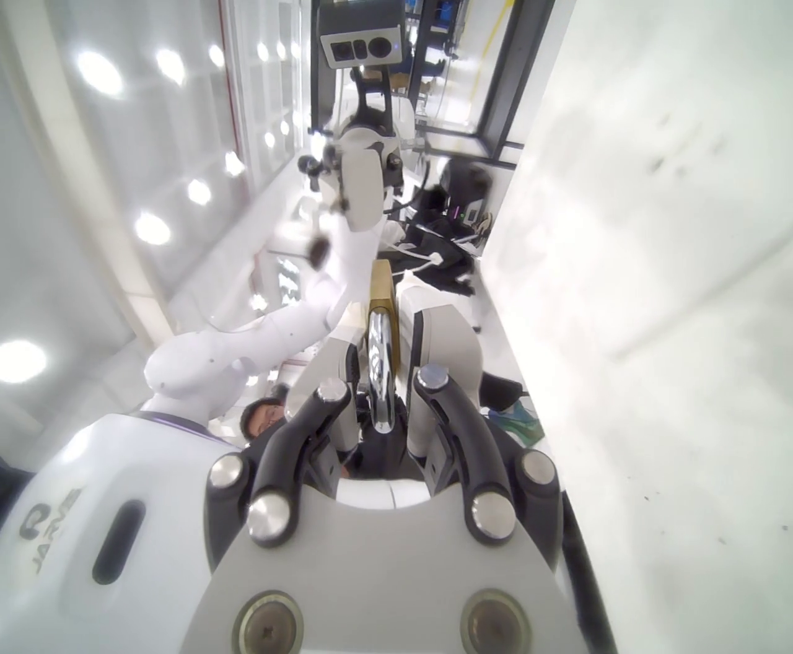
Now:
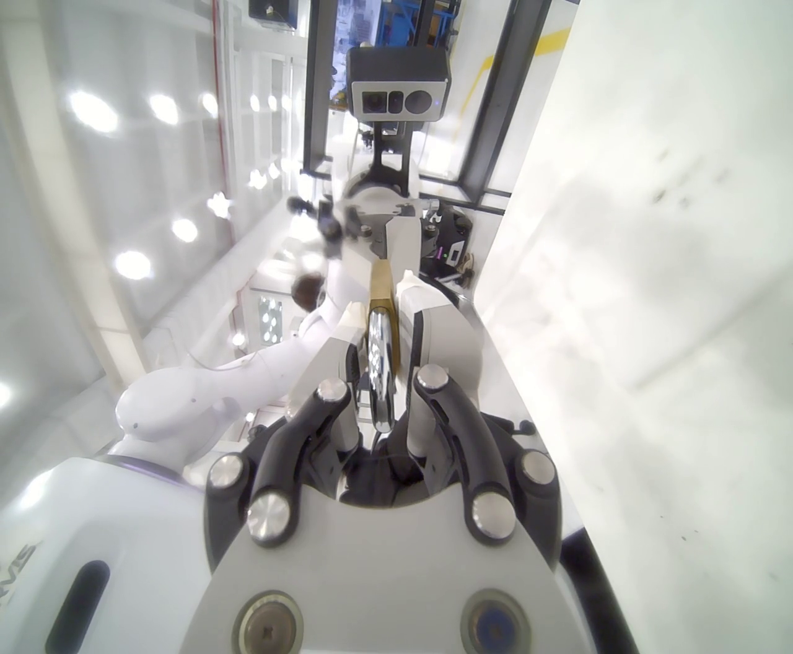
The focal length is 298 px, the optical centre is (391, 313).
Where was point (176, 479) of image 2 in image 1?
[202, 431]
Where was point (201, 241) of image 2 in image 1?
[216, 204]
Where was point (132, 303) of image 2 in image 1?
[156, 267]
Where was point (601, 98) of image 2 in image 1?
[613, 49]
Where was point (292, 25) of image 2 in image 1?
out of view
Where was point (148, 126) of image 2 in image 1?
[155, 84]
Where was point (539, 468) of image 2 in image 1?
on the gripper
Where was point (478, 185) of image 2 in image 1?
[497, 137]
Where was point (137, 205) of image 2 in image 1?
[151, 169]
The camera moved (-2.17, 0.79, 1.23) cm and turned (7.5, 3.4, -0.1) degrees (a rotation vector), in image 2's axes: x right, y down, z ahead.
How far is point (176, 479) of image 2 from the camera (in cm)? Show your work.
Match in image 1: (202, 431)
Lens distortion: too large to triangulate
Depth by eye ≈ 33.2 cm
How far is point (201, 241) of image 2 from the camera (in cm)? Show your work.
Match in image 1: (216, 204)
Lens distortion: small
Without the rotation = (216, 204) rotated by (-7.5, -3.4, 0.1) degrees = (199, 243)
Shift in x = 199 − 201 = -2 px, too small to triangulate
Depth by eye ≈ 428.3 cm
